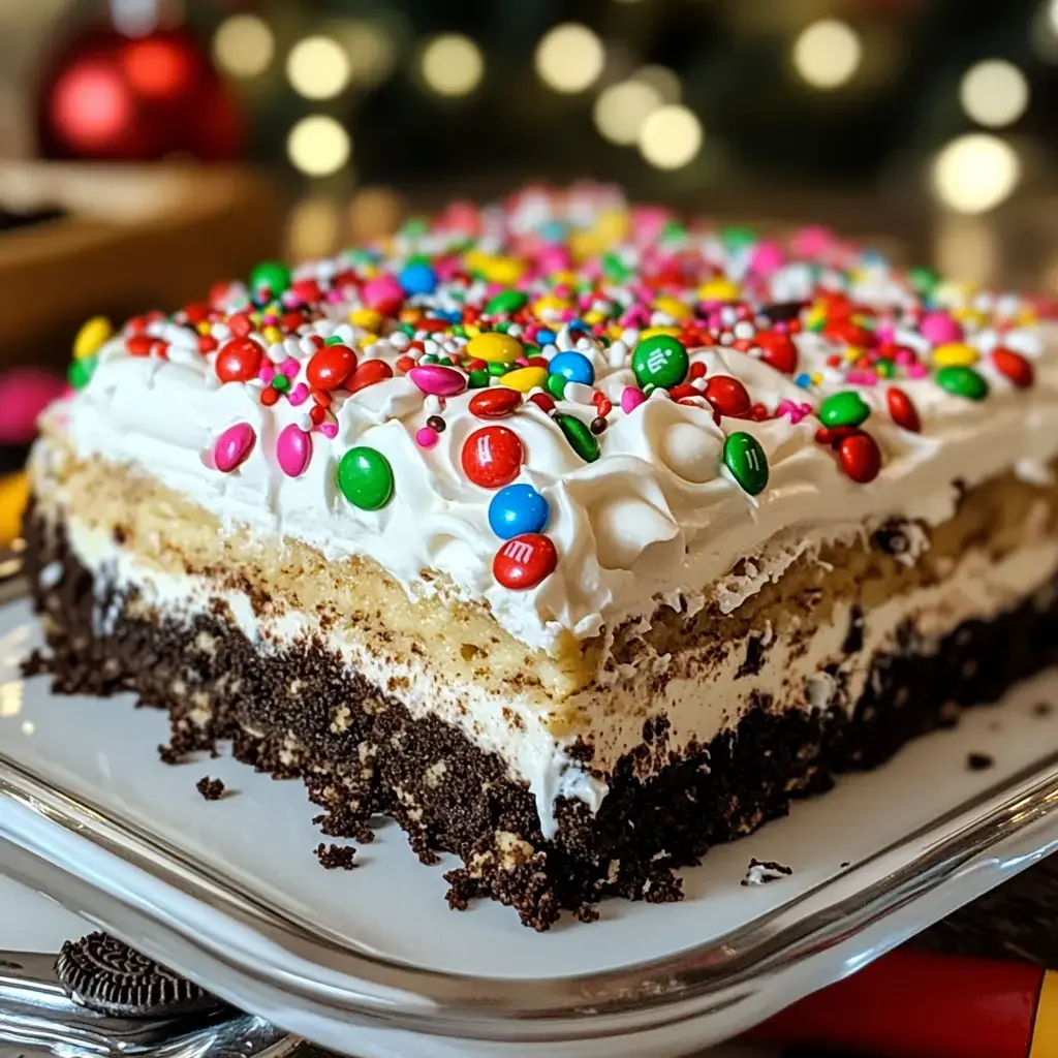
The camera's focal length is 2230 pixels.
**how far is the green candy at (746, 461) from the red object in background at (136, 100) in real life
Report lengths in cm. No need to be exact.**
40

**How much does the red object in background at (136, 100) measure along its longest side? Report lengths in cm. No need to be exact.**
7

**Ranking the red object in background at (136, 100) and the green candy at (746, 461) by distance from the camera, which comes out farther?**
red object in background

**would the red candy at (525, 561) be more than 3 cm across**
Nope

